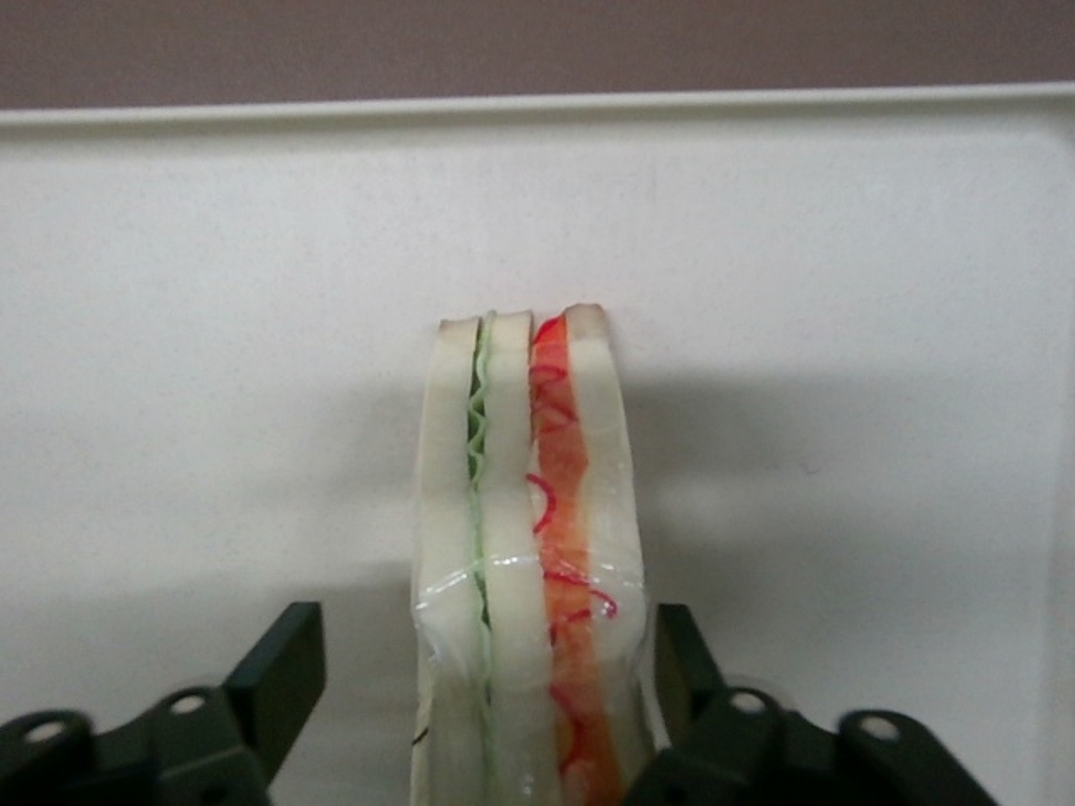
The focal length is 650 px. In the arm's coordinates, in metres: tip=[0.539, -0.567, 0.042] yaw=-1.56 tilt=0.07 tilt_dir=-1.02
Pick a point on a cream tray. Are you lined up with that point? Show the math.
Cream tray: pixel (202, 336)
Where the gripper would land: (493, 620)
Error right in the image ≈ -0.081 m
Error up in the image ≈ 0.072 m
Image right, in the arm's axes = (cos(yaw), sin(yaw)) = (cos(-1.56), sin(-1.56)) = (0.011, -1.000)
Image up, in the arm's axes = (-sin(yaw), cos(yaw)) = (1.000, 0.011)
Move = error right × image right + error up × image up = -0.081 × (0.011, -1.000) + 0.072 × (1.000, 0.011) = (0.071, 0.082) m
Target = tip + move = (0.539, -0.567) + (0.071, 0.082) = (0.610, -0.485) m
Length of the move = √(0.071² + 0.082²) = 0.108 m
Lined up (within 0.02 m)? 0.108 ≥ 0.02, so no
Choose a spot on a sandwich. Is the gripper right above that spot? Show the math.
Sandwich: pixel (529, 554)
Where the gripper would land: (493, 620)
Error right in the image ≈ 0.008 m
Error up in the image ≈ 0.026 m
Image right, in the arm's axes = (cos(yaw), sin(yaw)) = (cos(-1.56), sin(-1.56)) = (0.011, -1.000)
Image up, in the arm's axes = (-sin(yaw), cos(yaw)) = (1.000, 0.011)
Move = error right × image right + error up × image up = 0.008 × (0.011, -1.000) + 0.026 × (1.000, 0.011) = (0.026, -0.008) m
Target = tip + move = (0.539, -0.567) + (0.026, -0.008) = (0.565, -0.575) m
Length of the move = √(0.026² + (-0.008)²) = 0.027 m
Lined up (within 0.02 m)? 0.027 ≥ 0.02, so no
